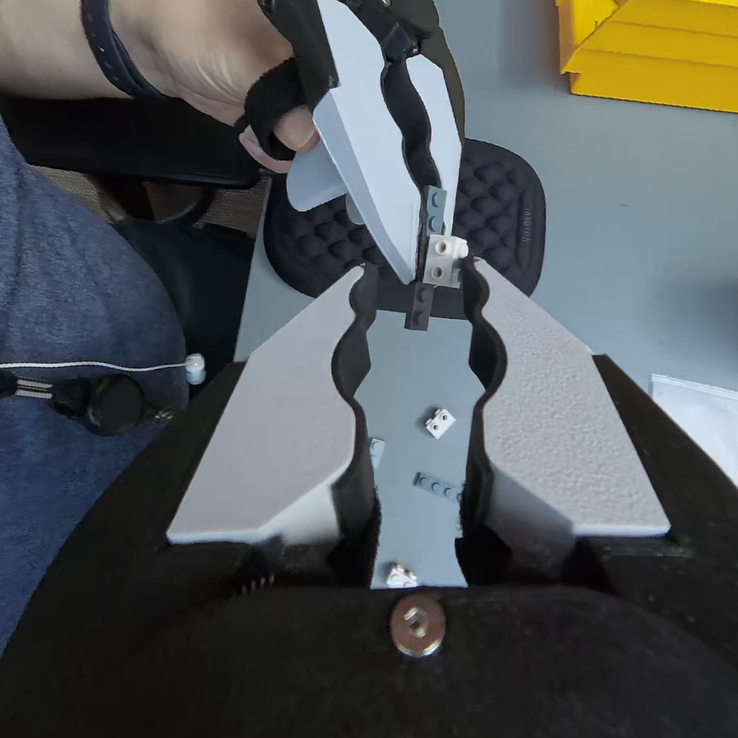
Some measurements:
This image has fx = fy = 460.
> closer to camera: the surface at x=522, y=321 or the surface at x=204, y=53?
The surface at x=522, y=321.
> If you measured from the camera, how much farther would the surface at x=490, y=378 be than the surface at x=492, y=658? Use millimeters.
48 millimetres.
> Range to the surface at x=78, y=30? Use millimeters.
253 millimetres.
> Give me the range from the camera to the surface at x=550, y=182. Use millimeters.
304 millimetres.
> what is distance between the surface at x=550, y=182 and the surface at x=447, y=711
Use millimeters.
332 millimetres.
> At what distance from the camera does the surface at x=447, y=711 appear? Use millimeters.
49 millimetres.
